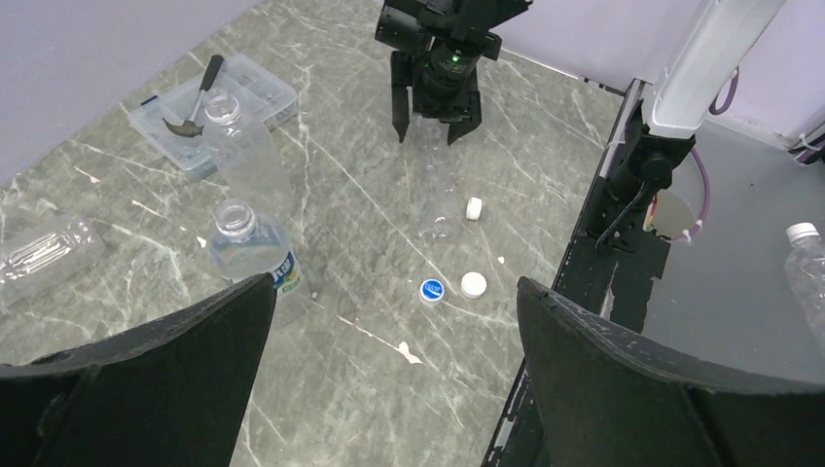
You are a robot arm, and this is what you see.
Give the distance from the end effector fingertips to the bottle at (250, 245). I need it in millimeters. Roughly is fine. Digits only.
247
